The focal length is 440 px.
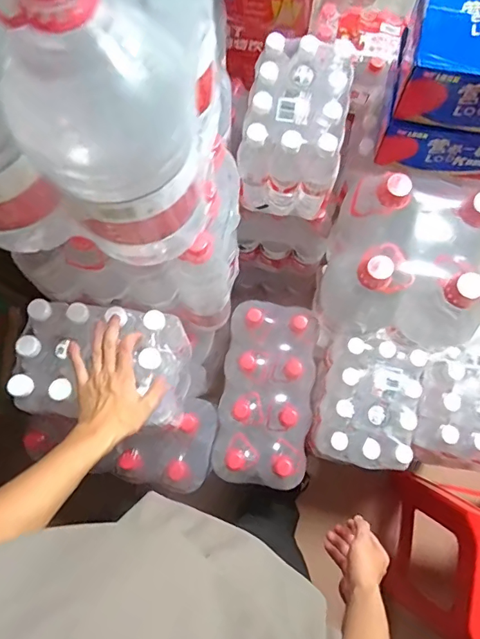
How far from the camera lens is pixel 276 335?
931 mm

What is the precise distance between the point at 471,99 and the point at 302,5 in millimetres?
364

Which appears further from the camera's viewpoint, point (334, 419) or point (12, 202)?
point (334, 419)

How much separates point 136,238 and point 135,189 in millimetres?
93

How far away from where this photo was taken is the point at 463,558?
40.04 inches

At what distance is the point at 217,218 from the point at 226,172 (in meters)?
0.080

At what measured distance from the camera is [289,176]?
0.780 m

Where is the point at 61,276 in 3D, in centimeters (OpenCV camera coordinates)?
(-28.7, -6.9, 70.2)

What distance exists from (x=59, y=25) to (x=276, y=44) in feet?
1.921

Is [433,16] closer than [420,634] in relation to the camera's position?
Yes

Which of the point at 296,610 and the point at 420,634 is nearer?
the point at 296,610

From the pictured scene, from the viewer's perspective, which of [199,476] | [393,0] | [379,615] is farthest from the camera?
[393,0]

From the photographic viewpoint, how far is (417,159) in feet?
2.869

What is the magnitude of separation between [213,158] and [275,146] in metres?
0.157

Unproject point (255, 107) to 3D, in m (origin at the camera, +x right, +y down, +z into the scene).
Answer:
(0.026, -0.360, 0.741)

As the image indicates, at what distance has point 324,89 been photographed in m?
0.744

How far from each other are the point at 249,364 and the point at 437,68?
58.3 cm

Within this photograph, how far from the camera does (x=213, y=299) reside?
2.434ft

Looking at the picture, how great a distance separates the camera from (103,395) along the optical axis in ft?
1.944

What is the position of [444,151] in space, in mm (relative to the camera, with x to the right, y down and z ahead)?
(392, -323, 837)

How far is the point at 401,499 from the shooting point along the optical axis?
1.336 metres

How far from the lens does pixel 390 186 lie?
30.87 inches

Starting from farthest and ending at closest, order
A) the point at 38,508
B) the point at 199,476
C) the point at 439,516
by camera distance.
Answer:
1. the point at 439,516
2. the point at 199,476
3. the point at 38,508
